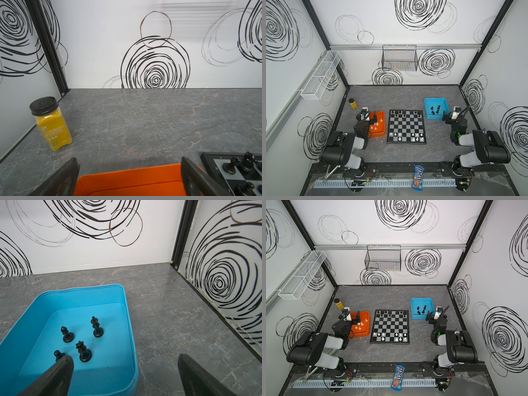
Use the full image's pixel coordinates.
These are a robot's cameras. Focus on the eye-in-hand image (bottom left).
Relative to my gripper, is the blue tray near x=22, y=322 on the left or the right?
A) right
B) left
B) left
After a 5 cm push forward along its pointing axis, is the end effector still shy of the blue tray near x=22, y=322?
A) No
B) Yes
B) Yes
